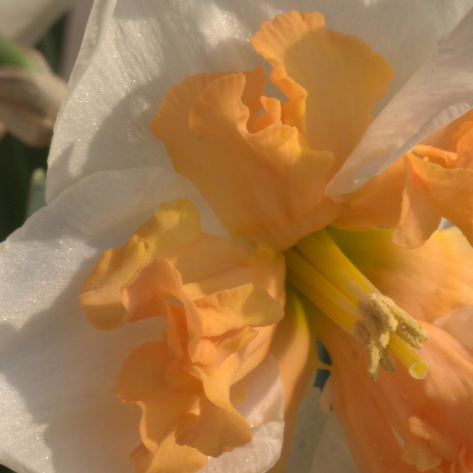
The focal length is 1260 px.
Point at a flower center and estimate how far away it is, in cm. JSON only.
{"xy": [357, 304], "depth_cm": 14.2}
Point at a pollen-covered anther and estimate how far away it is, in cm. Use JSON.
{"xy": [385, 331], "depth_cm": 13.7}
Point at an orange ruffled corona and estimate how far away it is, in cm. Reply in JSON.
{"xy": [194, 336], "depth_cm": 12.6}
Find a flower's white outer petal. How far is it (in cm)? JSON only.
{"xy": [464, 45], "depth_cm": 13.2}
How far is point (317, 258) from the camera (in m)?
0.144
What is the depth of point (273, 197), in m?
0.138
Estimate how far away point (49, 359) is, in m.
0.132
